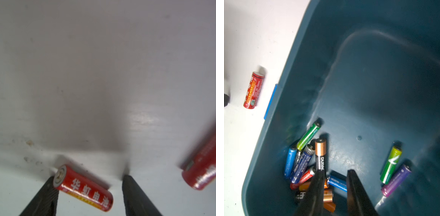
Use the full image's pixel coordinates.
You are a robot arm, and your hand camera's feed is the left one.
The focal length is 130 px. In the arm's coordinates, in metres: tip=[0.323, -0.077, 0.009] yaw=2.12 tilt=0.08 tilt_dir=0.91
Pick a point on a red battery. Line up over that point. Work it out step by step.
Red battery: at (84, 189)
Where the gripper would land: (92, 181)
Error right in the image ≈ -0.004 m
Error up in the image ≈ 0.006 m (measured in the arm's xy plane; from this camera angle, the point appears below the landing spot)
Image right, in the arm's axes = (cos(yaw), sin(yaw)) = (cos(2.12), sin(2.12)) = (-0.522, 0.853)
Image up, in the arm's axes = (-sin(yaw), cos(yaw)) = (-0.853, -0.522)
Move = error right × image right + error up × image up = -0.004 × (-0.522, 0.853) + 0.006 × (-0.853, -0.522) = (-0.003, -0.007) m
Target = tip + move = (0.323, -0.077) + (-0.003, -0.007) = (0.320, -0.084) m
Distance to move = √((-0.003)² + (-0.007)²) = 0.008 m
Already lined up (within 0.02 m)? 0.008 < 0.02, so yes
